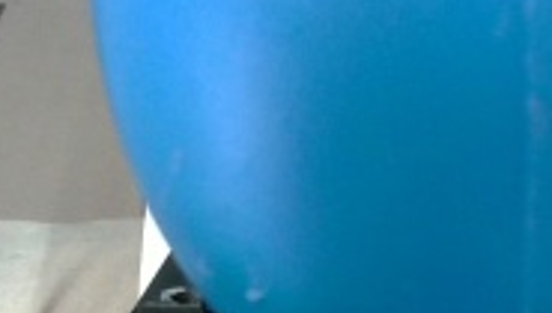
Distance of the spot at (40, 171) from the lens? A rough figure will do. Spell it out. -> one hundred thirty centimetres
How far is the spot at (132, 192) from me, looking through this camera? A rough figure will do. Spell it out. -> one hundred twenty-three centimetres
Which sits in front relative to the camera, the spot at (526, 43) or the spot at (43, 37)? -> the spot at (526, 43)
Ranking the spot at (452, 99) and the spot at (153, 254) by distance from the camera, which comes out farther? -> the spot at (153, 254)
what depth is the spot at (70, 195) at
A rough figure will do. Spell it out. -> one hundred twenty-five centimetres
